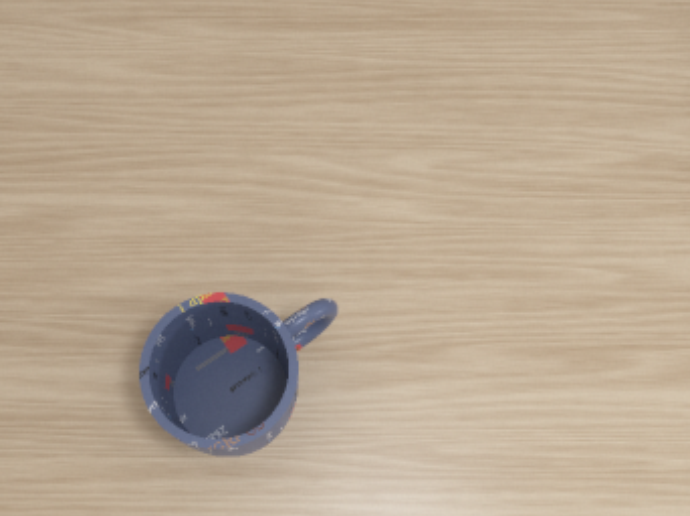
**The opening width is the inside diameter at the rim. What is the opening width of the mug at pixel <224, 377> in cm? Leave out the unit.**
6.9

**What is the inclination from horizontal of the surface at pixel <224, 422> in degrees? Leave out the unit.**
0

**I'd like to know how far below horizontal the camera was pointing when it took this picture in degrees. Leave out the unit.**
71

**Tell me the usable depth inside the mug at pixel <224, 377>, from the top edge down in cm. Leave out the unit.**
6.4

